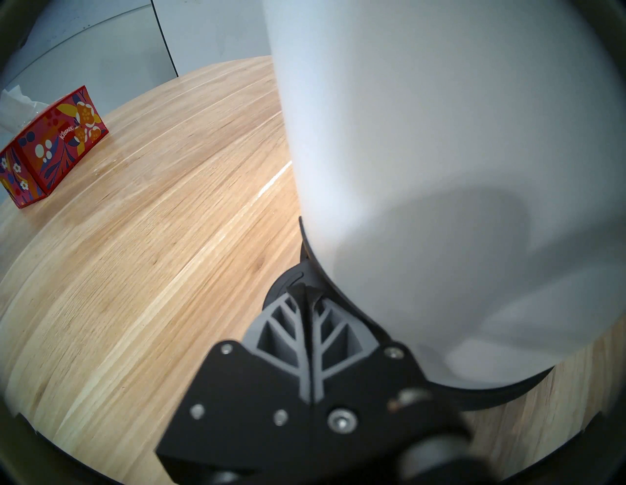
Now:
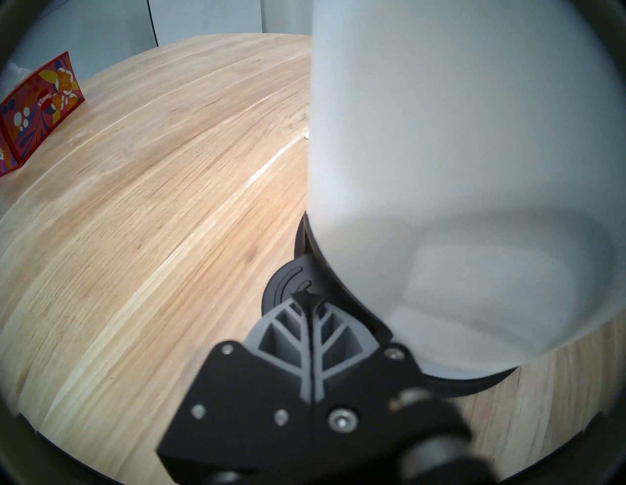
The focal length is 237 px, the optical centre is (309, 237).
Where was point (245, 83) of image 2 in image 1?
[257, 103]
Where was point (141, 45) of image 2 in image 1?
[162, 76]
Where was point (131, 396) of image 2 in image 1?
[140, 404]
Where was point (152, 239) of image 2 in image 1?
[167, 254]
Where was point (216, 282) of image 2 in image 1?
[224, 293]
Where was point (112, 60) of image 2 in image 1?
[136, 93]
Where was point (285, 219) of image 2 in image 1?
[292, 227]
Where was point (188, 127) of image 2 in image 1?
[204, 149]
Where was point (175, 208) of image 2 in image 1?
[190, 224]
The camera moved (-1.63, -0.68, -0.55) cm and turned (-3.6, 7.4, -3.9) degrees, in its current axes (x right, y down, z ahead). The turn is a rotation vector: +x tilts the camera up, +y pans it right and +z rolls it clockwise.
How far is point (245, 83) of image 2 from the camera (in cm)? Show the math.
In image 1: (257, 103)
Lens distortion: too large to triangulate
Depth by eye: about 36.4 cm
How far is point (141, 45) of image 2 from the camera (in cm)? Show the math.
In image 1: (162, 76)
Lens distortion: too large to triangulate
Depth by eye: about 145.4 cm
